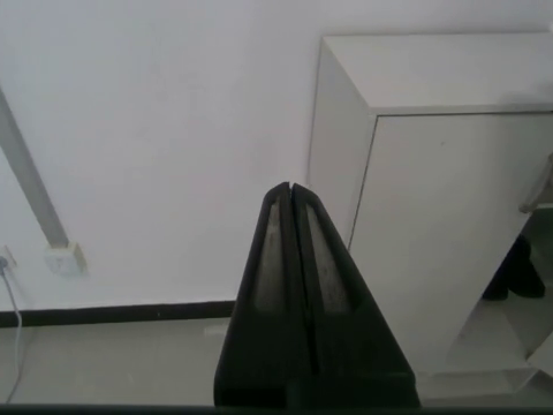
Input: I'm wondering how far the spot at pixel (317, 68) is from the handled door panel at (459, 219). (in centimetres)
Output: 33.3
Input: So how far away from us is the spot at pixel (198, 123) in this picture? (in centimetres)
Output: 68.0
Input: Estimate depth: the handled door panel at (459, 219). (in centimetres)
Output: 50.5
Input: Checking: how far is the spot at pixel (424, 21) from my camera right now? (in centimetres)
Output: 61.8
